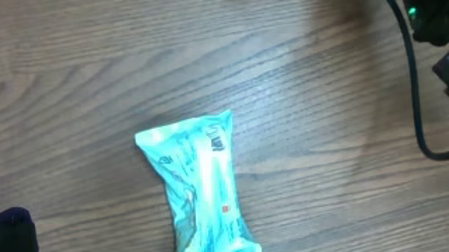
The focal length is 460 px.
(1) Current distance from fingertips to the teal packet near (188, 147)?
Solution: about 11 inches
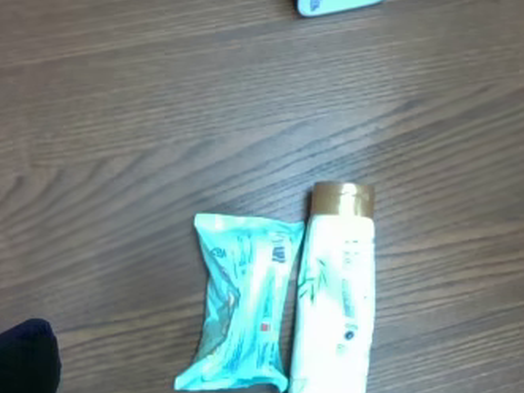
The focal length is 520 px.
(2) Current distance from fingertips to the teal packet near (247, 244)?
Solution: about 11 inches
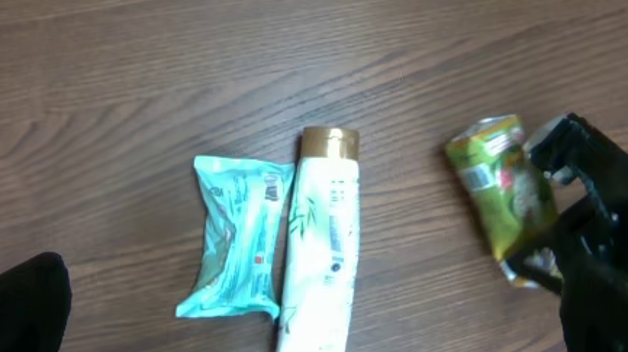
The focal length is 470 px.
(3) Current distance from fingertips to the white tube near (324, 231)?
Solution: about 11 inches
